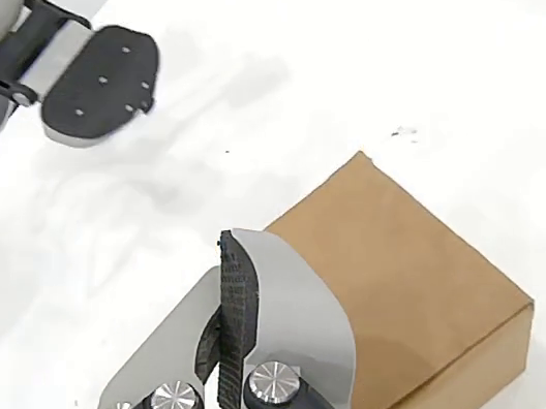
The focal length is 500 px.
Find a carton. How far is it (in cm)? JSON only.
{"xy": [430, 281], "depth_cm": 16.8}
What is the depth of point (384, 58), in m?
0.301
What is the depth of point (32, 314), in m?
0.371
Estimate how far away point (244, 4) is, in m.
0.391
